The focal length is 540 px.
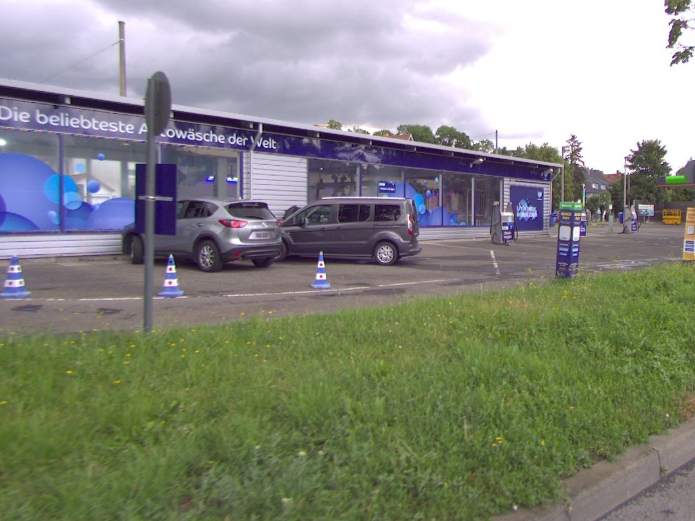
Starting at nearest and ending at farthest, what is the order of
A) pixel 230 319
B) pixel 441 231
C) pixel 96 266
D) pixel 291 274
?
pixel 230 319 → pixel 291 274 → pixel 96 266 → pixel 441 231

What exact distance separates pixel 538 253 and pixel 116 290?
13.8 m

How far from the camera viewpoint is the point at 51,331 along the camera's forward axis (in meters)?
6.71

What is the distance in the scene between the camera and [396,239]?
1446 cm

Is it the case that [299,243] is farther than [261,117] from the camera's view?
No

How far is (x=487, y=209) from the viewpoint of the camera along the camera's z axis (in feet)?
94.9

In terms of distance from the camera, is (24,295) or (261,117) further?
(261,117)

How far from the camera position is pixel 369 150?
21.0 m

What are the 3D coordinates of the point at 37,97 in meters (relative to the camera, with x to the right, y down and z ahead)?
(-7.42, -3.82, 13.86)

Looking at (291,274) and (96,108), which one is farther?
(96,108)

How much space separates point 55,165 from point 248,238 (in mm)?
5667

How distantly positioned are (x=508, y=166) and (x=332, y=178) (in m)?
9.22

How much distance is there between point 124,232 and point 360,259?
6196 mm

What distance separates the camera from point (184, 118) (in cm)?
1622

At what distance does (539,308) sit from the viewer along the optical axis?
22.1ft

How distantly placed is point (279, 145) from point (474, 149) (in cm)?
1004

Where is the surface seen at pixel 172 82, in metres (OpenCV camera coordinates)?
(-1.56, -1.55, 5.04)

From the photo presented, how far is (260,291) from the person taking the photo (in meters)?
9.44

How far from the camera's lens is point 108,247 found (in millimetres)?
15159

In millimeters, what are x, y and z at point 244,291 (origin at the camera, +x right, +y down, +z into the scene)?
(-1728, 496, 9592)

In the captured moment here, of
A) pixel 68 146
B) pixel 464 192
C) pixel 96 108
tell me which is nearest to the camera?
pixel 96 108

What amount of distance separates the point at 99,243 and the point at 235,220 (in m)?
4.93

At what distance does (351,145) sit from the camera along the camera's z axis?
20.3m
